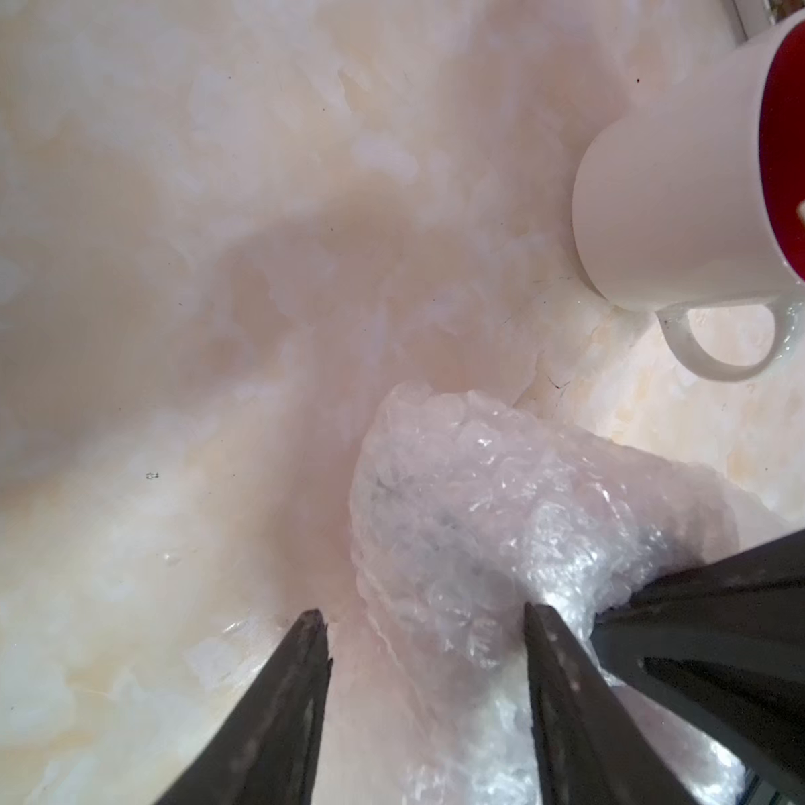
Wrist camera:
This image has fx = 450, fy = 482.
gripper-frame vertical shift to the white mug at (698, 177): Up by 7.9 centimetres
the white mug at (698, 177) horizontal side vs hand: Right
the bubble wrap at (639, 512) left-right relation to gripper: Right
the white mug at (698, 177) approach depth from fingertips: 10.2 centimetres
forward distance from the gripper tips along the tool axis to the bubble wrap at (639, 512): 3.2 centimetres
